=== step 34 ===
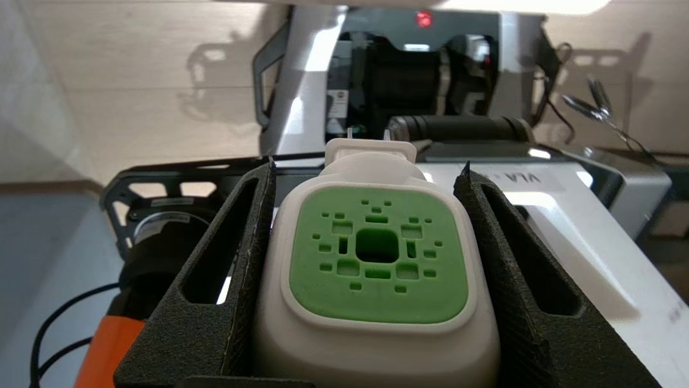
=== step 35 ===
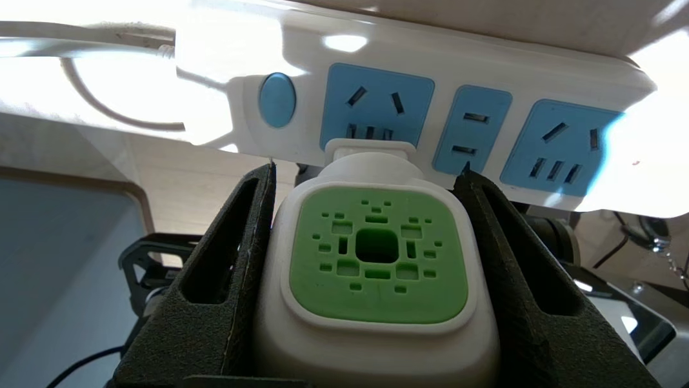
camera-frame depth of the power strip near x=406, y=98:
0.150 m
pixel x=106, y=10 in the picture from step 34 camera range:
0.903 m
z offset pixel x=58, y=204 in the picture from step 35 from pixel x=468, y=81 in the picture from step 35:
1.005 m
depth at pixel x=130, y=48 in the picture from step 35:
0.174 m
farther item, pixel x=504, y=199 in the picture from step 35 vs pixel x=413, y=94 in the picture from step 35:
pixel x=413, y=94 in the picture from step 35
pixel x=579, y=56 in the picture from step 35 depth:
0.150 m
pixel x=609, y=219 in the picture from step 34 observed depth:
0.377 m
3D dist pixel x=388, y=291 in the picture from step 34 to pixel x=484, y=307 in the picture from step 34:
0.018 m
